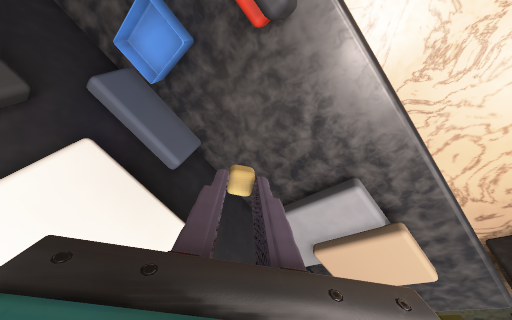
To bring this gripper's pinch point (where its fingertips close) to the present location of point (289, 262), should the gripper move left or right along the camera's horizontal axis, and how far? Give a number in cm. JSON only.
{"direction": "right", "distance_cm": 3.0}

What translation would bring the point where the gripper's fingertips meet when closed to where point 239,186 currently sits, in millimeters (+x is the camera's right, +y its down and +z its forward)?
(-1, 2, -1)

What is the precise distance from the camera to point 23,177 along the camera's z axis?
349 mm

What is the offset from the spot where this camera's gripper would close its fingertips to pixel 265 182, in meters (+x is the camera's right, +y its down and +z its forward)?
(0.023, -0.004, -0.016)

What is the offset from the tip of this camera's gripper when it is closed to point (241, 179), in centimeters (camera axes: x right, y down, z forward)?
(0.1, -0.5, -0.3)

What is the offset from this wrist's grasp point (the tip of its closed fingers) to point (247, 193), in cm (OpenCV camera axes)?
(0.6, 0.9, 0.2)

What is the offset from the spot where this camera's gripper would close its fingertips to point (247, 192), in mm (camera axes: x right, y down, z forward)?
(6, 8, 2)

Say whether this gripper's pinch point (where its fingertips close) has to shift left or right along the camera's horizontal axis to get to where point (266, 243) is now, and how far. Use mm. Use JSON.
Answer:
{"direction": "right", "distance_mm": 20}

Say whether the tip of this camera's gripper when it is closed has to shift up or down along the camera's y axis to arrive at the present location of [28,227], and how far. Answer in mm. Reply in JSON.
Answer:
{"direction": "down", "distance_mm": 80}

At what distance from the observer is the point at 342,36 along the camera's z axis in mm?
444

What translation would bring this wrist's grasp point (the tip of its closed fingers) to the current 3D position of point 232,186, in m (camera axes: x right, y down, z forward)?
(-0.008, 0.002, -0.001)

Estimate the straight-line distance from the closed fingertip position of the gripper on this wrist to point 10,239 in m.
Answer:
0.367

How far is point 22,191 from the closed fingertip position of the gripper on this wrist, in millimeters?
382

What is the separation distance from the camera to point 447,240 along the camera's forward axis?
25.17 inches

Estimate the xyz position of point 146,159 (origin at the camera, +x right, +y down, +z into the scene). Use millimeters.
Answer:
(-290, -1, 568)

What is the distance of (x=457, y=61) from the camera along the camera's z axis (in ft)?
3.707

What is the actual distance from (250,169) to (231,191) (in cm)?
2.9

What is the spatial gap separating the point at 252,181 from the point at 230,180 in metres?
0.021

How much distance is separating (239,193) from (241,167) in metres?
0.026

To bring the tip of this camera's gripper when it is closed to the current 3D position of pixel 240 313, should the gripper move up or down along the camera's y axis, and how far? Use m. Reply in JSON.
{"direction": "down", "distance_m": 0.016}
